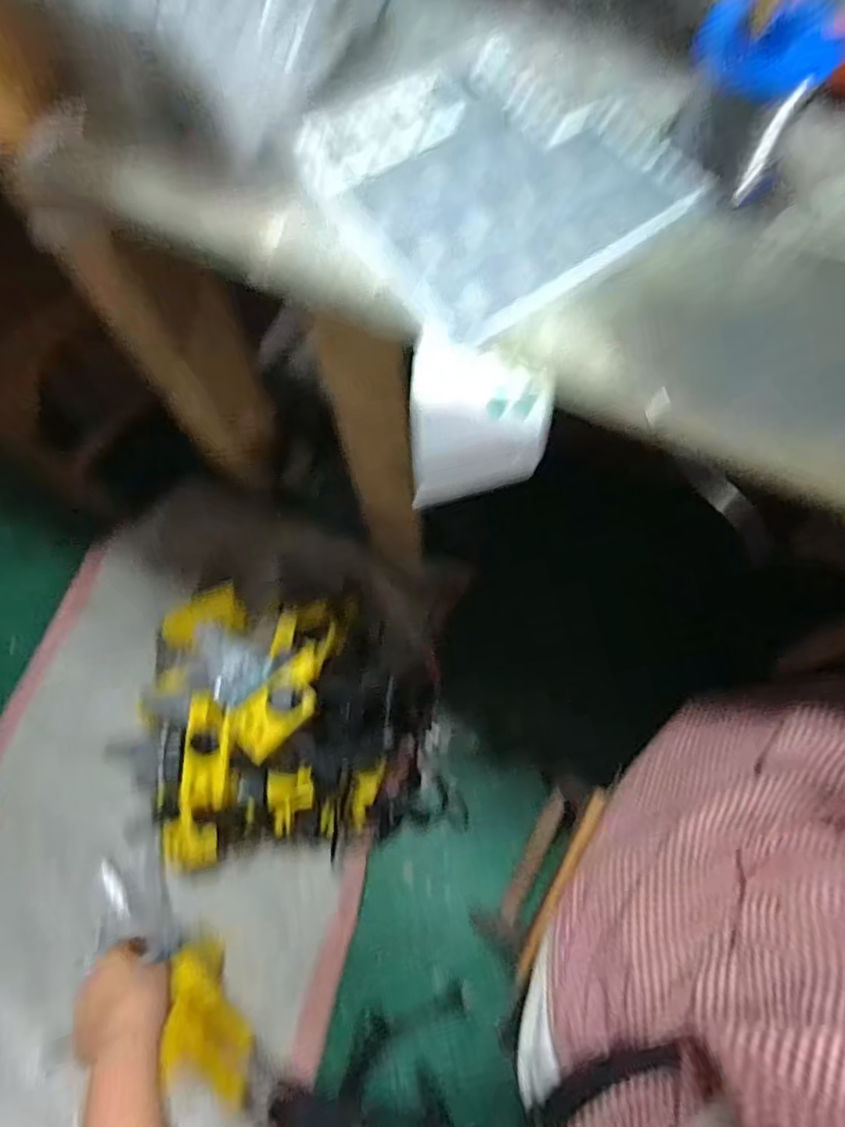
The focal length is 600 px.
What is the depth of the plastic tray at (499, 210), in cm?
33.9
